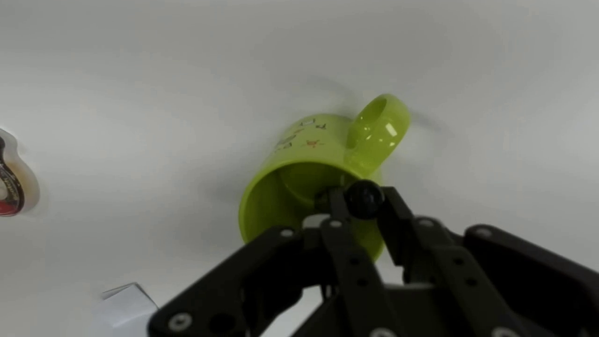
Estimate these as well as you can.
Input: Is the marker's width bigger than 30 millimetres?
Output: No.
Input: How far back from the lens is the marker? I need it in millimeters.
Output: About 159 millimetres.
